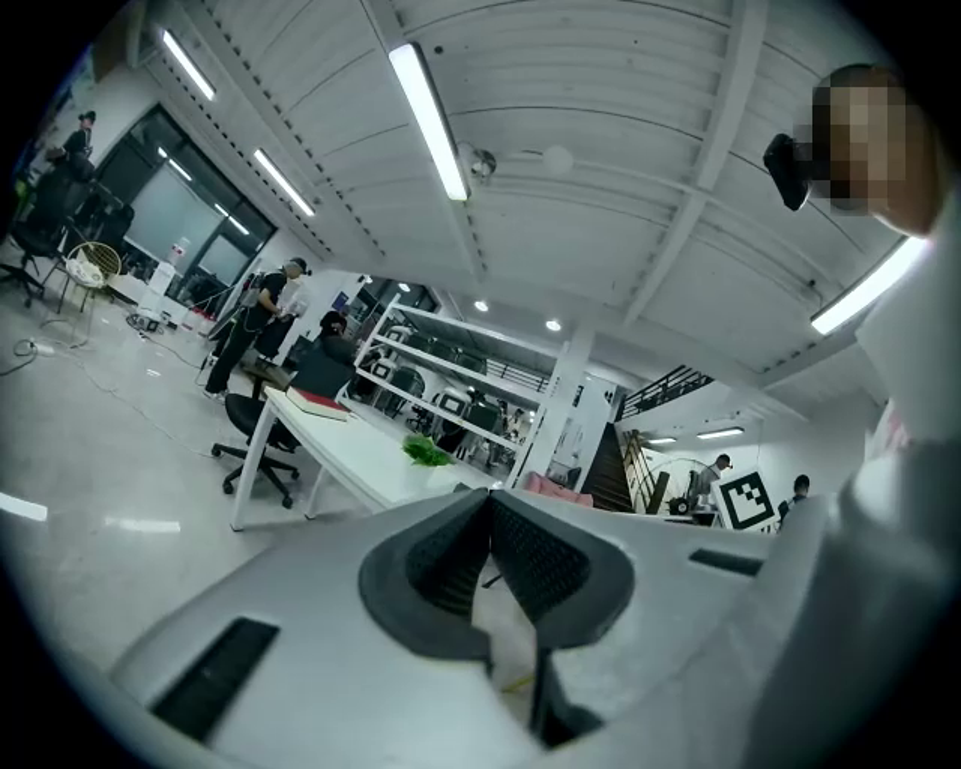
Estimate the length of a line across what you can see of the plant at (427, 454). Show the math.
True size ≈ 13.4 cm
Edges: (407, 437), (439, 465)
Apparent size = sqrt((439 - 407)^2 + (465 - 437)^2) = 43 px
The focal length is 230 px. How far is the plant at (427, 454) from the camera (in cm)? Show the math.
Distance from the camera = focal length * true size / apparent size = 230 * 13.4 / 43 = 71.7 cm
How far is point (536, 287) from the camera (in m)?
2.658
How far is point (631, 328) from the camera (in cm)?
225.2
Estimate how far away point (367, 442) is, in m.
0.882
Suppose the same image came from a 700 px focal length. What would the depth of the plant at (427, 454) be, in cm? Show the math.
Distance from the camera = focal length * true size / apparent size = 700 * 13.4 / 43 = 218.1 cm
